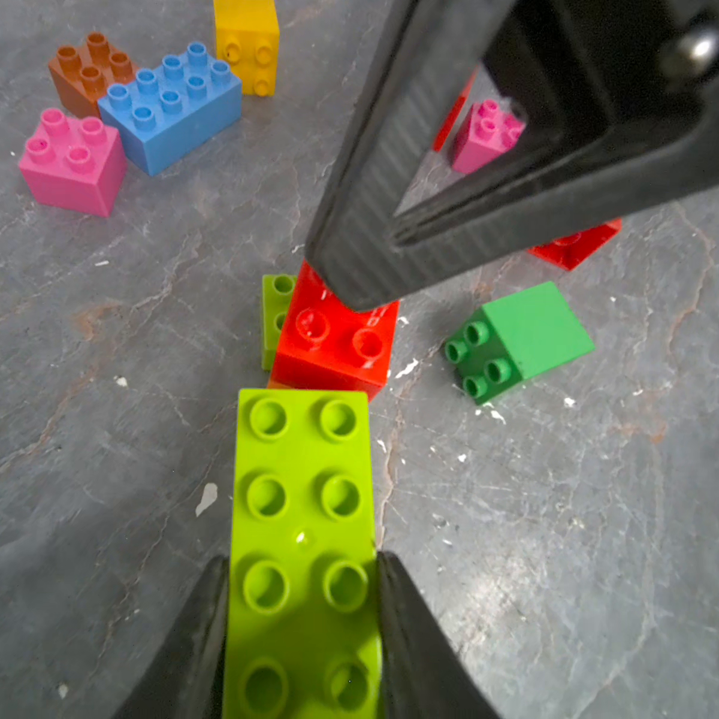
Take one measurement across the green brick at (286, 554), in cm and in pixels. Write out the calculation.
True size ~ 3.1 cm
Opposite edges: (231, 553), (374, 557)
Size in pixels = sqrt((374 - 231)**2 + (557 - 553)**2) = 143 px
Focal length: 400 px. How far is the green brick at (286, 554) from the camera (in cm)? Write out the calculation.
Depth = focal length * true size / size in pixels = 400 * 3.1 / 143 = 8.7 cm
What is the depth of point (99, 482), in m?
0.14
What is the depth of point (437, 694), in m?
0.06
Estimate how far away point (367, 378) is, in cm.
11.1
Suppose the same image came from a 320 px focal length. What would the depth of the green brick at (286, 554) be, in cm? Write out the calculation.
Depth = focal length * true size / size in pixels = 320 * 3.1 / 143 = 6.9 cm
